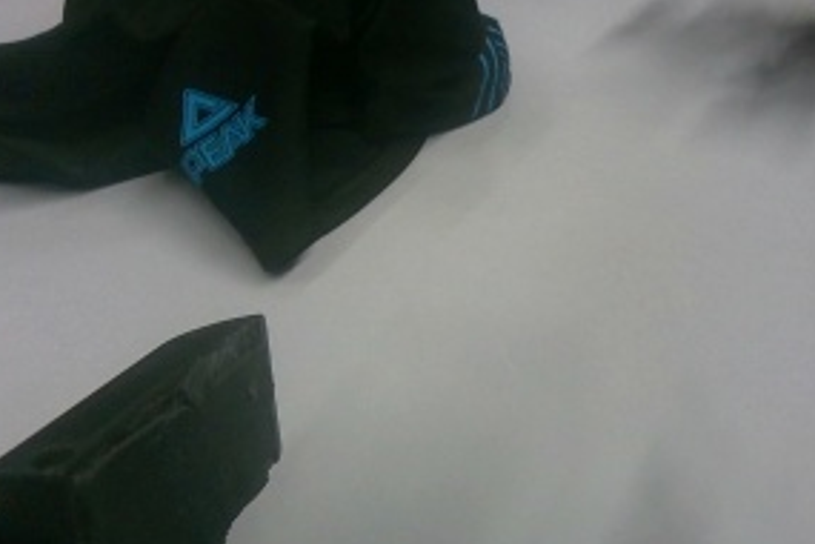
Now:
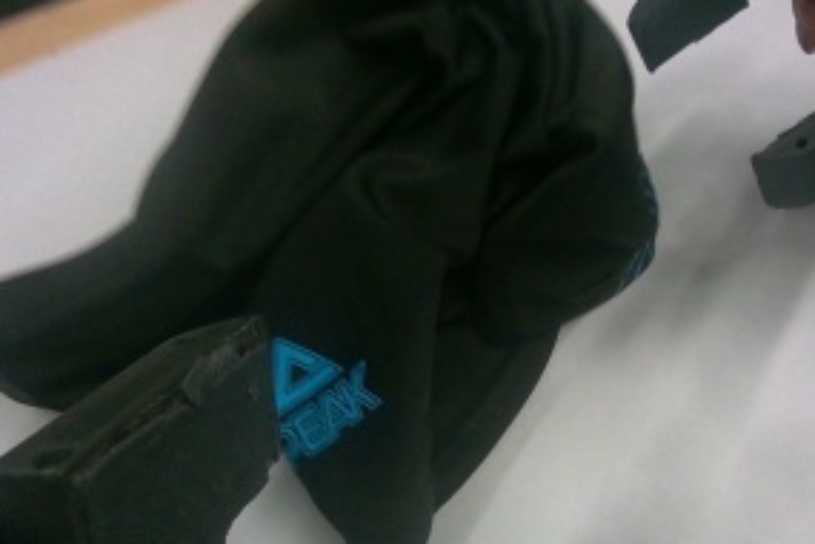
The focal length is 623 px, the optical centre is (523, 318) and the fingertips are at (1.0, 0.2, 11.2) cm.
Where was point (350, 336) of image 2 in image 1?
[243, 77]
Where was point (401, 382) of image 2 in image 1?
[280, 103]
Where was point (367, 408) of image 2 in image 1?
[256, 128]
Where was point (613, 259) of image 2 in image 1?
[457, 62]
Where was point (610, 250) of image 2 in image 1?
[454, 53]
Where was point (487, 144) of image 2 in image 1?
out of view
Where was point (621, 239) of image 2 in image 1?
[462, 41]
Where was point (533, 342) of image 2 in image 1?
[401, 141]
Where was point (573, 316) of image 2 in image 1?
[437, 131]
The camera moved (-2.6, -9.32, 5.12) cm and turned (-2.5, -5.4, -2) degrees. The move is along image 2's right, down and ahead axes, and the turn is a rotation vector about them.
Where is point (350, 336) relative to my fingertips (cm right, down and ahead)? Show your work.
In image 1: (243, 77)
Lens distortion: small
With the camera's turn undone = (243, 77) rotated by (2.5, 5.4, 2) degrees = (315, 46)
Disparity in y = 46 - 336 = -290 px
Pixels from centre = 46 - 318 = -272 px
Depth = (focal length × move down - pixels from centre × move ahead) / disparity = (623 × (-9.32) - (-272) × 5.12) / (-290) = (-5806.36 - (-1392.64)) / (-290) = -4413.72 / (-290) = 15.2 cm
Right of the camera = (x - centre x) × depth / focal length = (350 - 523) × 15.2 / 623 = -4.2 cm
Down from the camera = (y - centre y) × depth / focal length = (336 - 318) × 15.2 / 623 = 0.4 cm
Offset = (right, down, depth) - fingertips = (-4.2, 0.4, 15.2) - (1.0, 0.2, 11.2) = (-5.2, 0.2, 4.0) cm
If I closed now, would that point be between the fingertips? no
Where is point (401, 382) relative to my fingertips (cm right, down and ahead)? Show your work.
In image 1: (280, 103)
Lens distortion: small
With the camera's turn undone = (280, 103) rotated by (2.5, 5.4, 2) degrees = (350, 72)
Disparity in y = 72 - 382 = -310 px
Pixels from centre = 72 - 318 = -246 px
Depth = (focal length × move down - pixels from centre × move ahead) / disparity = (623 × (-9.32) - (-246) × 5.12) / (-310) = (-5806.36 - (-1259.52)) / (-310) = -4546.84 / (-310) = 14.7 cm
Right of the camera = (x - centre x) × depth / focal length = (401 - 523) × 14.7 / 623 = -2.9 cm
Down from the camera = (y - centre y) × depth / focal length = (382 - 318) × 14.7 / 623 = 1.5 cm
Offset = (right, down, depth) - fingertips = (-2.9, 1.5, 14.7) - (1.0, 0.2, 11.2) = (-3.9, 1.3, 3.5) cm
If I closed now, would that point be between the fingertips? no
